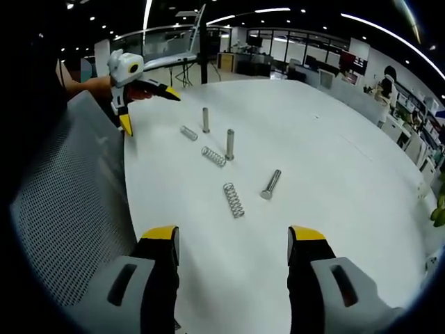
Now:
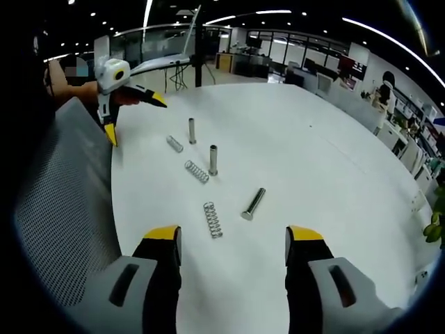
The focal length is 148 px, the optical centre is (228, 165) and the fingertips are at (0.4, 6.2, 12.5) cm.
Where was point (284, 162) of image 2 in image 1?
[295, 148]
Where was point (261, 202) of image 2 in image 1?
[278, 182]
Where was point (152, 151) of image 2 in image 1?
[167, 141]
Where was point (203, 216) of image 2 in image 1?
[223, 197]
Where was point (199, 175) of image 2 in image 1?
[216, 159]
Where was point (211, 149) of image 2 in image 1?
[228, 132]
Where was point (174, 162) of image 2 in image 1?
[190, 150]
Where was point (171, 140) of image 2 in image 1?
[185, 130]
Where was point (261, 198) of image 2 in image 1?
[277, 179]
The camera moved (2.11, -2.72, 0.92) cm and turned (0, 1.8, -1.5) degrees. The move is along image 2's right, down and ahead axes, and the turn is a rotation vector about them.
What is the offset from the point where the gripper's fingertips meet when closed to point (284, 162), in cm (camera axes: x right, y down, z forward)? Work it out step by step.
Same point in image 1: (295, 148)
Lens distortion: too large to triangulate
Depth by eye ≈ 29.6 cm
Right of the camera ≈ 11.8 cm
Down from the camera ≈ -0.6 cm
Offset = (right, down, depth) − fingertips = (11.8, -0.6, 29.6) − (0.4, 6.2, 12.5) = (11.4, -6.8, 17.1) cm
Between the fingers? no
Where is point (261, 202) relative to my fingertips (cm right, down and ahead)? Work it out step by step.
Same point in image 1: (278, 182)
Lens distortion: small
Corrected for the turn = (278, 182) rotated by (0, -1.8, 1.5) degrees = (272, 183)
Disparity in y = 183 − 202 = -19 px
Pixels from centre = 183 − 165 = 18 px
Depth = (focal length × move down − pixels from centre × move ahead) / disparity = (148 × (-2.72) − 18 × 0.92) / (-19) = (-402.56 − 16.56) / (-19) = -419.12 / (-19) = 22.1 cm
Right of the camera ≈ 5.2 cm
Down from the camera ≈ 5.7 cm
Offset = (right, down, depth) − fingertips = (5.2, 5.7, 22.1) − (0.4, 6.2, 12.5) = (4.8, -0.5, 9.6) cm
Between the fingers? no
